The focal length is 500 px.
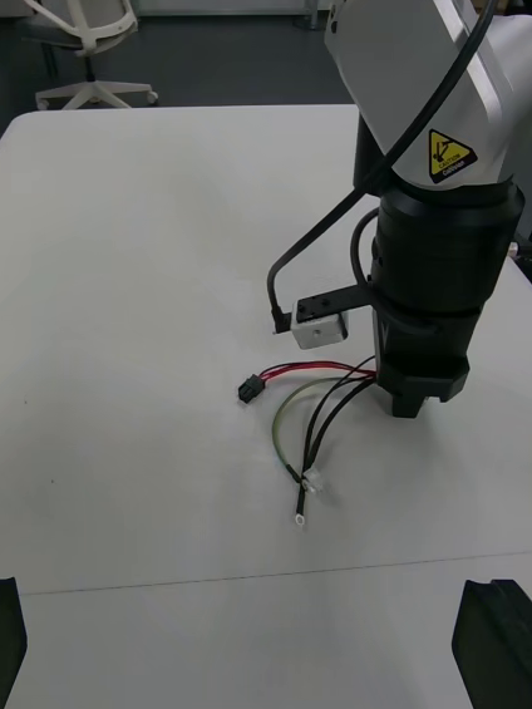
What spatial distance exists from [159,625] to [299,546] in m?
0.108

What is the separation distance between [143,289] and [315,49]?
4.054m

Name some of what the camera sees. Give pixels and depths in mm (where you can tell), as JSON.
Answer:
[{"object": "harness wires", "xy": [314, 405]}, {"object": "plug", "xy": [250, 392], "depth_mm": 436}, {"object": "ring terminal", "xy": [296, 520]}]

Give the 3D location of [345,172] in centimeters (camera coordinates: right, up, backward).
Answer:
(12.1, 27.9, -75.9)

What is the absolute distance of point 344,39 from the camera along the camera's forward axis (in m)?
0.259

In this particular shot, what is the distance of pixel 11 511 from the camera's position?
0.359 m

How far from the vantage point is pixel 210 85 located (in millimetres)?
3212

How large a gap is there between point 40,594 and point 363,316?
1.265ft

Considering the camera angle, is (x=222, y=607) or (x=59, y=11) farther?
(x=59, y=11)

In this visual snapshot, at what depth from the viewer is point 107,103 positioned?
9.068 feet

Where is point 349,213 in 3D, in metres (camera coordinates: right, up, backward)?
(0.113, 0.192, -0.677)

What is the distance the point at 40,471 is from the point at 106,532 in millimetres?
79

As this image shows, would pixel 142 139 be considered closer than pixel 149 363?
No

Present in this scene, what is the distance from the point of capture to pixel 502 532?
370 millimetres

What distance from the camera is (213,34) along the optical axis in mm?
4027

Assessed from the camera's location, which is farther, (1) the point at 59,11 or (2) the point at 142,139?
(1) the point at 59,11

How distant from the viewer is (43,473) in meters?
0.383

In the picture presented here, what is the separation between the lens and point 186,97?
10.031 feet
